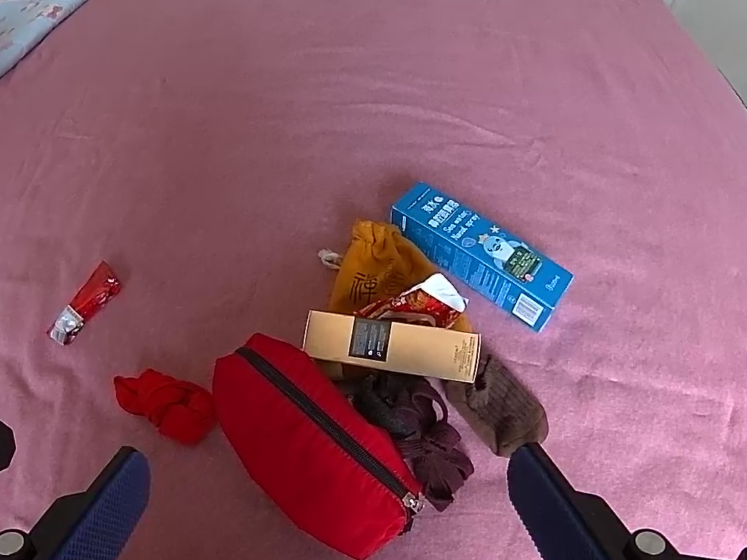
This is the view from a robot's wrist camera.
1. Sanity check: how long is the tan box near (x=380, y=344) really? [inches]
4.8 in
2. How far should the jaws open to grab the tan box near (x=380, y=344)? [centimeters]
3.4 cm
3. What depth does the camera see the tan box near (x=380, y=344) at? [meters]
0.308 m
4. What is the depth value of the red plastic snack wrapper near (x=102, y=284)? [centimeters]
43.1 cm
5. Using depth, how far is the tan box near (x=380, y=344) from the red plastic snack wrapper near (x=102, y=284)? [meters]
0.305 m
